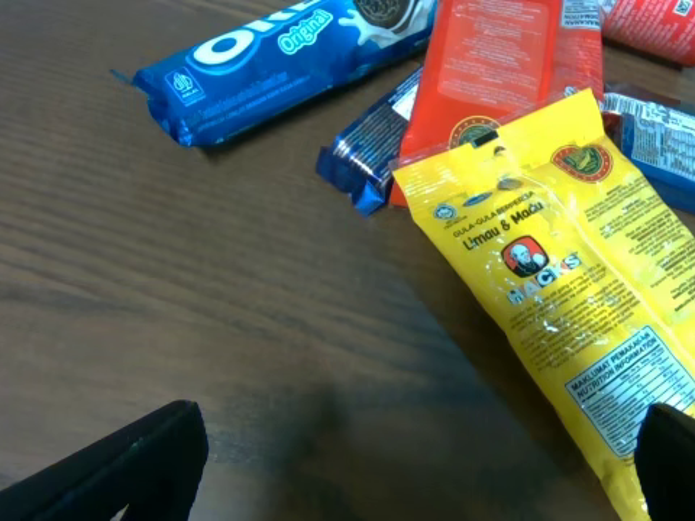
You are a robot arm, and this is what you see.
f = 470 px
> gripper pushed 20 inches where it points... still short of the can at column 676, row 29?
nope
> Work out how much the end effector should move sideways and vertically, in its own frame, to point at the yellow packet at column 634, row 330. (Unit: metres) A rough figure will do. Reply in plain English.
In the gripper's frame, pointing the fingers straight at the yellow packet at column 634, row 330 calls for a shift of 0.08 metres to the right and 0.03 metres down.
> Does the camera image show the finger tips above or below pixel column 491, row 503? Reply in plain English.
In the camera image, the finger tips are above pixel column 491, row 503.
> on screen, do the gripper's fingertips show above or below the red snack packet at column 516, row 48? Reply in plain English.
In the photo, the gripper's fingertips are below the red snack packet at column 516, row 48.
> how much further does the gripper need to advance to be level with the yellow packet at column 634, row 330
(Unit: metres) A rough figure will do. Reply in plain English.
Along the gripper's pointing direction, the yellow packet at column 634, row 330 lies ahead of the fingertips by 0.08 metres.
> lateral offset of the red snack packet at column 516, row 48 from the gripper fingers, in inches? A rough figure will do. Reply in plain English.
The TCP must translate sideways to align with the red snack packet at column 516, row 48, by 2 inches to the right.
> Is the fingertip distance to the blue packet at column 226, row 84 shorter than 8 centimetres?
nope
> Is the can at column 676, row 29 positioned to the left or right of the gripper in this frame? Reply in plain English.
The side of the gripper that the can at column 676, row 29 is on is the right.
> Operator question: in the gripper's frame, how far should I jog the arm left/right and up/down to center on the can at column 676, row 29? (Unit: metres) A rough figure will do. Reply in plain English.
To center the can at column 676, row 29 on the tool axis, the gripper moves 0.15 metres to the right and 0.07 metres up.
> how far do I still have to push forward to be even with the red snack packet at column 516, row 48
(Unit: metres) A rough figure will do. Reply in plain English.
In the gripper's forward direction, the gap from the tips to the red snack packet at column 516, row 48 measures 0.18 metres.
